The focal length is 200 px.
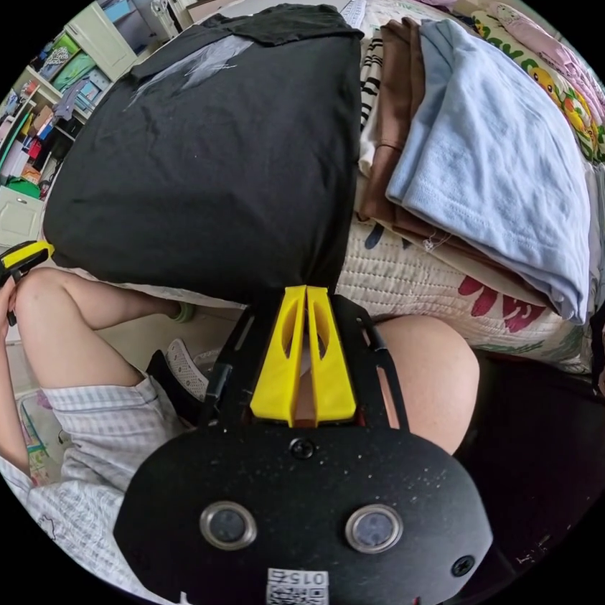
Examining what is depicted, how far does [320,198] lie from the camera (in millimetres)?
139

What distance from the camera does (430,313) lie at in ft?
0.596

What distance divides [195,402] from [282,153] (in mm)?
459

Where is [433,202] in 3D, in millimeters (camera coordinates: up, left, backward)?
(61, -81, -100)

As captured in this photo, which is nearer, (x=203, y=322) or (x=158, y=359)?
(x=158, y=359)

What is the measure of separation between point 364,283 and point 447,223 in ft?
0.264

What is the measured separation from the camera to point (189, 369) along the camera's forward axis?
1.332ft

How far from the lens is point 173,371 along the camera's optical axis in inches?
16.49

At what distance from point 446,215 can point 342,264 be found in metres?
0.084

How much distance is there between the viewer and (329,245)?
0.498 ft

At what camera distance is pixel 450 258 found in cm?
13.2

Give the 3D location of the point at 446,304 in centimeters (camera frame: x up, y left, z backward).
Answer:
(-0.3, -13.9, -16.7)

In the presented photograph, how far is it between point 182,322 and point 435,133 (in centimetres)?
77.7

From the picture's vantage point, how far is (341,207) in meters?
0.137

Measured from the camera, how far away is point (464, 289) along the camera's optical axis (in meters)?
0.149

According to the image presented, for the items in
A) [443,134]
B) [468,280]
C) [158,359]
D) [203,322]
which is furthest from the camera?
[203,322]

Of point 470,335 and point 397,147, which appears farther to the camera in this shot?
point 470,335

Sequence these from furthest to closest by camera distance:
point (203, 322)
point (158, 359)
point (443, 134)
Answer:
point (203, 322)
point (158, 359)
point (443, 134)

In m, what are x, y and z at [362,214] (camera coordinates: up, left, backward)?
(0.061, -0.043, -0.131)

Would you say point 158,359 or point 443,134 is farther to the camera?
point 158,359

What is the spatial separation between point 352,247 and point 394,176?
61 mm

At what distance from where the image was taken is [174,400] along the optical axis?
0.372m

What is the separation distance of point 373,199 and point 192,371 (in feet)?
1.523
